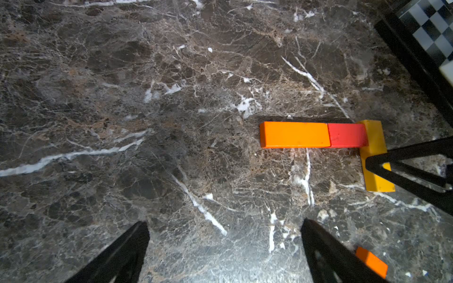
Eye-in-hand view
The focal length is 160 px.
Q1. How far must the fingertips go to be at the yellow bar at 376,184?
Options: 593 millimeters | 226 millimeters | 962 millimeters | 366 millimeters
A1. 226 millimeters

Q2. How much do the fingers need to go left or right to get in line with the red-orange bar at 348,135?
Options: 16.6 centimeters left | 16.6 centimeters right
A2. 16.6 centimeters right

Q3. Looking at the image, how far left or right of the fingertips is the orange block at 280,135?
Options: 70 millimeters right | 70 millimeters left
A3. 70 millimeters right

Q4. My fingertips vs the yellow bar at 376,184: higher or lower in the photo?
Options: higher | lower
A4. lower

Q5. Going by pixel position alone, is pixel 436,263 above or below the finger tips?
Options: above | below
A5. below

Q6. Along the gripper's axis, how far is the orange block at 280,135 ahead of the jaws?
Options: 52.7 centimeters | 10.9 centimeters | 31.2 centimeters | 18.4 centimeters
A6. 10.9 centimeters

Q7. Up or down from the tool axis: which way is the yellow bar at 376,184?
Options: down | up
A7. down

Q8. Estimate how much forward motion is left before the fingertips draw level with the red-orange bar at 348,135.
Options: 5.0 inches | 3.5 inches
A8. 5.0 inches

